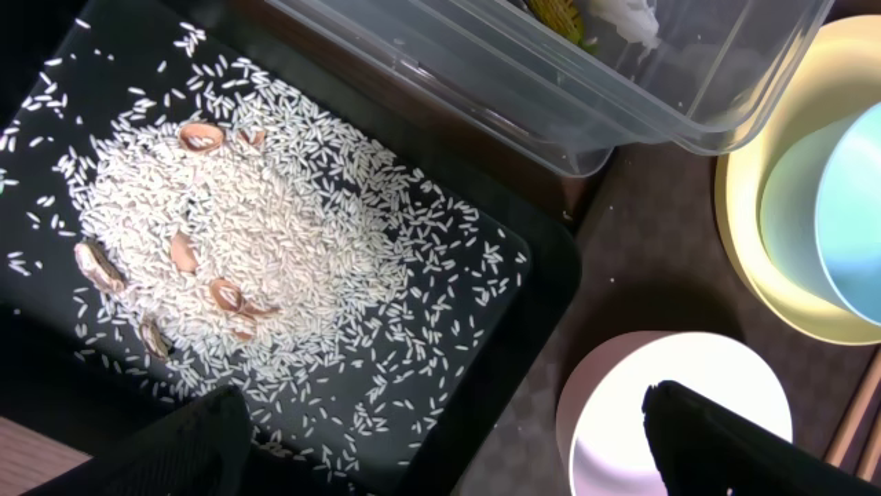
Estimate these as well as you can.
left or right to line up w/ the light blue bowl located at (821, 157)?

right

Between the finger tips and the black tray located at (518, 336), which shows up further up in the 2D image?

the black tray located at (518, 336)

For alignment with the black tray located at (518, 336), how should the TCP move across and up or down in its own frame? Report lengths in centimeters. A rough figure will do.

4 cm to the right, 7 cm down

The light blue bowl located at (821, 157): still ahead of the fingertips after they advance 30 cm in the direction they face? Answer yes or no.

no

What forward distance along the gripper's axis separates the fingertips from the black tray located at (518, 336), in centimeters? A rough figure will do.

12 cm

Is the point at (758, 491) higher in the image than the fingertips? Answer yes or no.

no

